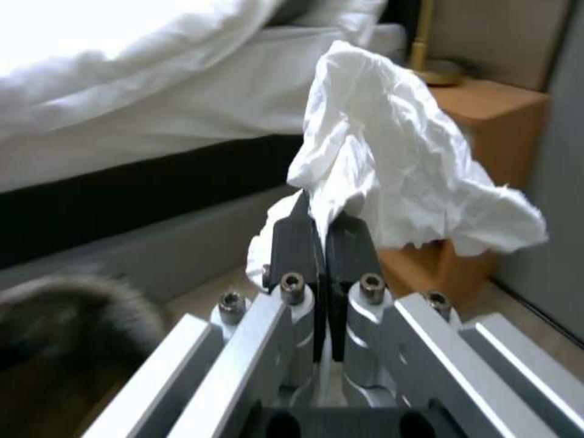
### Tell me if the bed at column 121, row 90 is beyond 0.2 m from the camera. (yes/no)
yes

### Tell me if the point at column 156, row 139 is beyond 0.5 m from the camera. (yes/no)
yes

### Tell me if the point at column 476, row 283 is beyond 0.38 m from the camera. (yes/no)
yes

### Tell me if the point at column 213, row 254 is beyond 2 m from the camera. (yes/no)
no

### Tell me if the point at column 259, row 40 is beyond 2 m from the camera. (yes/no)
no

### Tell me if the point at column 91, row 79 is beyond 0.78 m from the camera. (yes/no)
no

### From this vantage point, how far off is the point at column 558, row 280?
Its depth is about 0.783 m.

### Find the depth of the point at column 484, row 278.
It's about 0.861 m away.

